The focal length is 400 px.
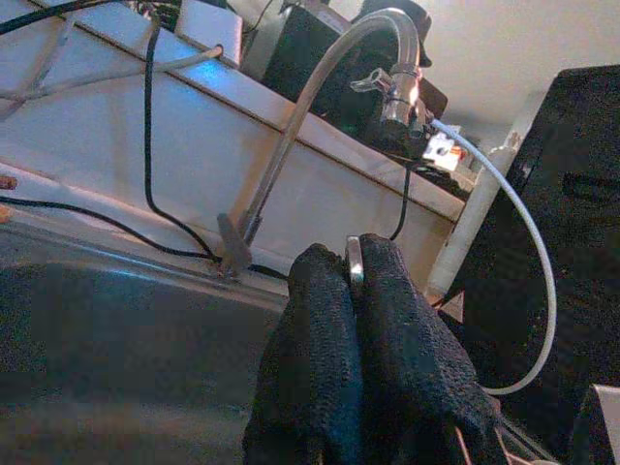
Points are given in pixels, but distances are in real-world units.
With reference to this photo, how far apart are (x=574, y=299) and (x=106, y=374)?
1.718 feet

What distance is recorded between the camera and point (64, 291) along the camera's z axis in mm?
355

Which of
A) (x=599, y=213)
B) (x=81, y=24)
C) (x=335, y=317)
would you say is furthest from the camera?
(x=599, y=213)

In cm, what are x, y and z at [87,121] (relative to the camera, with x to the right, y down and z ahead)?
(-23.7, -11.9, 40.6)

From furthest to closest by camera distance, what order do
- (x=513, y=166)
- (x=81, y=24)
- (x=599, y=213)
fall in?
1. (x=513, y=166)
2. (x=599, y=213)
3. (x=81, y=24)

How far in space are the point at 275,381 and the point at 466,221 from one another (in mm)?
566

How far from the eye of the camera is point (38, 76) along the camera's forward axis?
368 mm

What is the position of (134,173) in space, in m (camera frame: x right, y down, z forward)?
(-0.207, -0.070, 0.449)

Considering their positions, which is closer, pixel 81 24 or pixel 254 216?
pixel 81 24

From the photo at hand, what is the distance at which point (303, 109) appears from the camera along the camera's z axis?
458mm

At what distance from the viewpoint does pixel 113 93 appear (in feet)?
1.33

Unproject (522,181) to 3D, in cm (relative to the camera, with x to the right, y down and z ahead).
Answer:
(28.6, -7.1, 52.3)

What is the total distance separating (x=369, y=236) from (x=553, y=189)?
49.5 cm

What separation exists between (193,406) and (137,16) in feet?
1.43

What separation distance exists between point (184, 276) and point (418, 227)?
41.1 cm

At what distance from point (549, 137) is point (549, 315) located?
0.26m

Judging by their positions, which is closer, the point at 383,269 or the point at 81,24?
the point at 383,269

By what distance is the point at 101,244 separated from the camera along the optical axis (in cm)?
41.9

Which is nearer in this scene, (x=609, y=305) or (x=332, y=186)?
(x=609, y=305)

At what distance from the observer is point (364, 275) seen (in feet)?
0.27

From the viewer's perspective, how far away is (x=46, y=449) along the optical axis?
35.8 centimetres

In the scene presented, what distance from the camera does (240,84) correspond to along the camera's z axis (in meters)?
0.45

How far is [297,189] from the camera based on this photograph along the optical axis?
54.8 centimetres
